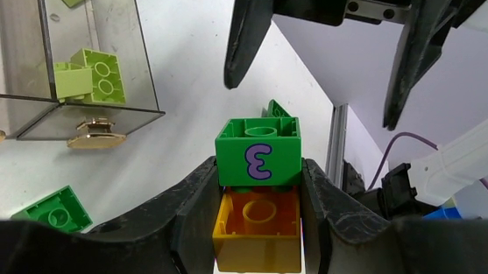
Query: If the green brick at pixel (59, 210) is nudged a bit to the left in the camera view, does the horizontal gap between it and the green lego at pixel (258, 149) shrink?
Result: no
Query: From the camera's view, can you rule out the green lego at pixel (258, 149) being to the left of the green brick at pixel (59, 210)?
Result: yes
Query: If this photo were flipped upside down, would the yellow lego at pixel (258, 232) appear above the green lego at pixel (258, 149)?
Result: yes
